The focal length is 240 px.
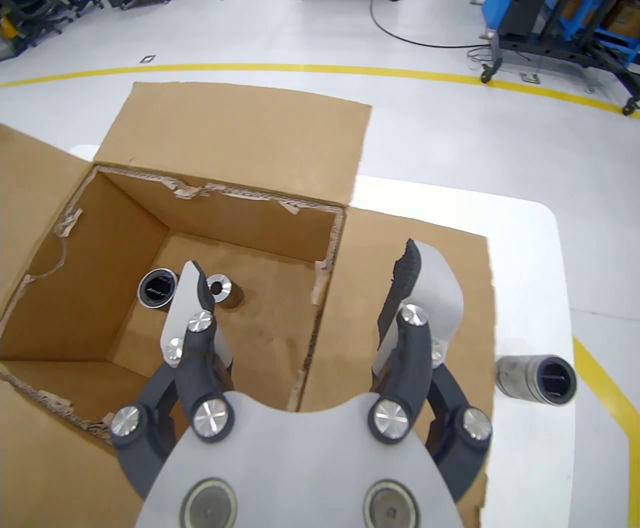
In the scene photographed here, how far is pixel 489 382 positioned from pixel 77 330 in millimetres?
429

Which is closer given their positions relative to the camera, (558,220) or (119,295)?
(119,295)

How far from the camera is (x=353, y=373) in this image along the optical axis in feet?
0.534

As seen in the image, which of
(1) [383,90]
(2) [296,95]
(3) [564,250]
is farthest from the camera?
(1) [383,90]

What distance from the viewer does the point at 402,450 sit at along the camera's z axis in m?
0.051

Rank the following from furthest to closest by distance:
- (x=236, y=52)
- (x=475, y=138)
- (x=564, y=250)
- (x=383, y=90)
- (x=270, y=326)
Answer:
(x=236, y=52) > (x=383, y=90) > (x=475, y=138) > (x=564, y=250) > (x=270, y=326)

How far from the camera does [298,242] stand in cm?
30.3

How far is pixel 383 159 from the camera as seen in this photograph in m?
1.205

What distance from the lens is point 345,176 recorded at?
22.1 centimetres

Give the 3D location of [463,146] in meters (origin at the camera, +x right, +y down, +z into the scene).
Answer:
(0.789, -0.563, 1.207)

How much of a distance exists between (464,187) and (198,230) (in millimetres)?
1200

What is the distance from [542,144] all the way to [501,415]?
5.186 feet

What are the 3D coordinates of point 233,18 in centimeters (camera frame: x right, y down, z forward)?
(-68.7, -202.7, 191.6)

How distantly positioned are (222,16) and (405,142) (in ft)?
6.879

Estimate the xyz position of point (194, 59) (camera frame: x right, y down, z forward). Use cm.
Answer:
(-87.7, -144.3, 167.6)

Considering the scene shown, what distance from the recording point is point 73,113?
1.476 meters

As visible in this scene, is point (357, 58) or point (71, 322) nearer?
point (71, 322)

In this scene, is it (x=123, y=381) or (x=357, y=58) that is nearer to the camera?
(x=123, y=381)

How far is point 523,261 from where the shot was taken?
34.4 centimetres

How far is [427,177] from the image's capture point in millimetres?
1144

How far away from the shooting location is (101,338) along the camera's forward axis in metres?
0.312

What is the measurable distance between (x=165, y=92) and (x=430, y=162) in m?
1.221

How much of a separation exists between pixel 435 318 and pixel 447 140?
1.475 meters
